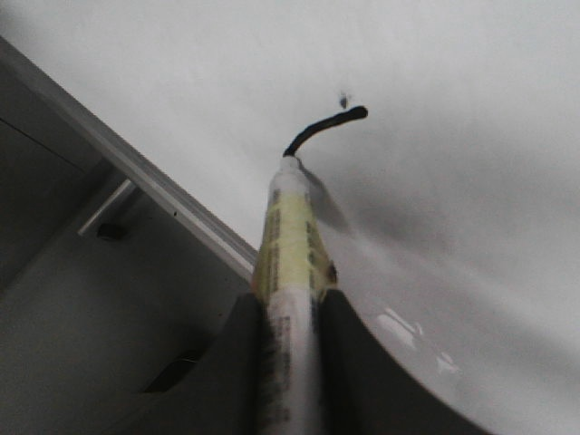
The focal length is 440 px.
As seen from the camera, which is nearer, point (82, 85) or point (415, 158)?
point (415, 158)

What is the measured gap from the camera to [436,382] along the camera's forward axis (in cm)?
17.6

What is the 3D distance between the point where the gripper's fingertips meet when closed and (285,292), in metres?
0.01

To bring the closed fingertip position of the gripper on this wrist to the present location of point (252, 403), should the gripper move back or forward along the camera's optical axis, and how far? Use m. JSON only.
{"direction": "back", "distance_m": 0.036}

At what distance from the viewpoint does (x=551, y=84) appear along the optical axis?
0.11 metres

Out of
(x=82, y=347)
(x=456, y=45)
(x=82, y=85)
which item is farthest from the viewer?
(x=82, y=347)

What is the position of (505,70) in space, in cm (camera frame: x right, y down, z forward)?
(5.5, -3.6, 11.6)

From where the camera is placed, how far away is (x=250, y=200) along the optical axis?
20.1 cm

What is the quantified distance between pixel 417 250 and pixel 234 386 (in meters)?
0.10

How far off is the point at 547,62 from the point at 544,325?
7.9cm

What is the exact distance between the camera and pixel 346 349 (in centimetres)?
8.6

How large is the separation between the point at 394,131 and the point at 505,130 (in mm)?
33

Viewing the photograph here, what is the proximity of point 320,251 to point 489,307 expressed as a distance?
2.48 inches

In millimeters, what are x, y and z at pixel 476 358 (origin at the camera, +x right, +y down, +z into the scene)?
(65, 54, 160)

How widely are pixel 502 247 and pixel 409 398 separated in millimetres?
83

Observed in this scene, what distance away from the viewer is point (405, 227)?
15.5 centimetres

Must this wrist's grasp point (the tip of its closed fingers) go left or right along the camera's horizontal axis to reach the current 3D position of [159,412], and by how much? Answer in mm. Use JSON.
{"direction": "left", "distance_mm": 21}

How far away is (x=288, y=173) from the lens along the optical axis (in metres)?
0.15

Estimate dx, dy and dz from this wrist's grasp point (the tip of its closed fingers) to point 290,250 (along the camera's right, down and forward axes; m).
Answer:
(-0.002, -0.020, 0.004)

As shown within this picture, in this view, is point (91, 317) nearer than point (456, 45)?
No

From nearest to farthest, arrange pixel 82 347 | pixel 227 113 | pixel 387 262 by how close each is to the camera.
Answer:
pixel 387 262 < pixel 227 113 < pixel 82 347

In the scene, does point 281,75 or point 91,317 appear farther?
point 91,317

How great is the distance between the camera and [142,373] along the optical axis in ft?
3.45

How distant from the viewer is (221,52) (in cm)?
17.5

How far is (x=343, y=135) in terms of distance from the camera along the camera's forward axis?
0.511 ft

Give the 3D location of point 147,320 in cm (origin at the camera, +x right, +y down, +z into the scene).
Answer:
(-35.8, 27.5, 109.1)

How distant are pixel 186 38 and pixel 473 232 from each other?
5.29 inches
